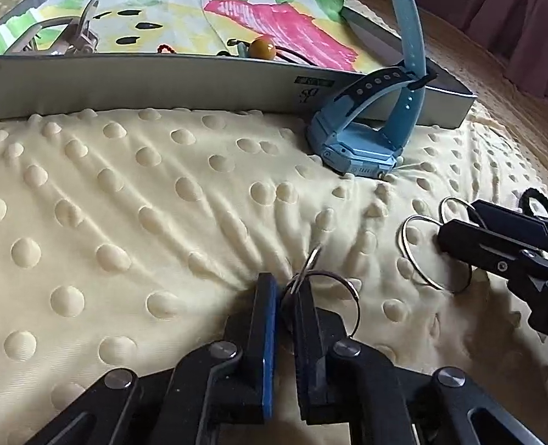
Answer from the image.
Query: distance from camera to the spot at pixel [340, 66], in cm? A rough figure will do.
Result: Approximately 26 centimeters.
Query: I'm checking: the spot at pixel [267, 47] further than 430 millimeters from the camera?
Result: No
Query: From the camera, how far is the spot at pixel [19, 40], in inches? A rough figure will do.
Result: It's 5 inches away.
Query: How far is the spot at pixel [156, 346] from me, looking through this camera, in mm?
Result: Maybe 92 millimeters.
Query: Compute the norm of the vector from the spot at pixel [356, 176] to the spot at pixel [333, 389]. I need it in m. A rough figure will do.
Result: Roughly 0.13 meters.
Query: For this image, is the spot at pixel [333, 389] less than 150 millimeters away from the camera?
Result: Yes
